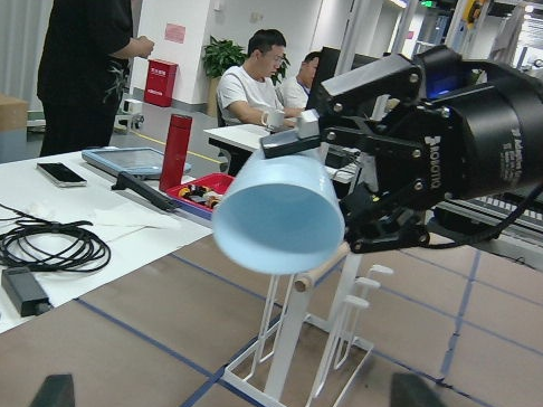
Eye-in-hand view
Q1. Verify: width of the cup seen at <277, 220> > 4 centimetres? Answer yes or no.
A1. Yes.

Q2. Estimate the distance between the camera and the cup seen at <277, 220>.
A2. 39 centimetres.

